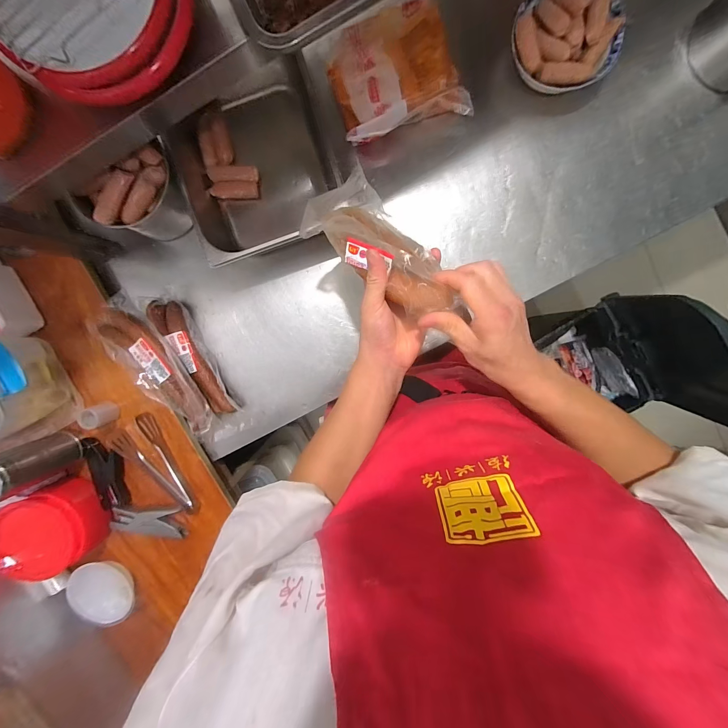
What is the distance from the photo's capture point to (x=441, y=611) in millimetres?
171

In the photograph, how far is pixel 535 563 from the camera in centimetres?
17.7

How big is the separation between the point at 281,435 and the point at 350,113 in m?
0.859

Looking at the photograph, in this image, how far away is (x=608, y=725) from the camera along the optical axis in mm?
122

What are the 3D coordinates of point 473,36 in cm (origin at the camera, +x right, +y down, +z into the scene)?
(21.9, -65.3, 61.8)

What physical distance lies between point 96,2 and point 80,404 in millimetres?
608

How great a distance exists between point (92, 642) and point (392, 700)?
811mm

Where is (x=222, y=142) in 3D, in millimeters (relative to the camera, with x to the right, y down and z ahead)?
(-257, -401, 562)

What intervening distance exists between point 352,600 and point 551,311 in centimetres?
155.1

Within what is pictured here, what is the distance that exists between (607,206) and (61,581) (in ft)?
4.281

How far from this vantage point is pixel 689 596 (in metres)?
0.160

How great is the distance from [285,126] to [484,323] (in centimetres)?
60.4

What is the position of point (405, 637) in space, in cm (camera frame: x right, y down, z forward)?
(2.2, 14.7, 16.7)

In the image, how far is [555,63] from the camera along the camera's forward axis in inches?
19.64

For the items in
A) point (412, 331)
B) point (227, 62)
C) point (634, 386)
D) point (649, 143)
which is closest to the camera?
point (412, 331)

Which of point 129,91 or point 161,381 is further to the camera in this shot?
point 161,381

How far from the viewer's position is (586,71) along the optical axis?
501 mm

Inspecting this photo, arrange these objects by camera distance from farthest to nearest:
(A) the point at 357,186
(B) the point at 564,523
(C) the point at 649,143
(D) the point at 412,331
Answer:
(C) the point at 649,143, (A) the point at 357,186, (D) the point at 412,331, (B) the point at 564,523

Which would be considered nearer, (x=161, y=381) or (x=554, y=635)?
(x=554, y=635)

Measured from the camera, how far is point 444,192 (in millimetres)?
600

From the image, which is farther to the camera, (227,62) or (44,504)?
(44,504)

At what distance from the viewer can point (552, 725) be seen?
0.411 ft

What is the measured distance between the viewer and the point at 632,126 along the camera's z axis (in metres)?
0.568
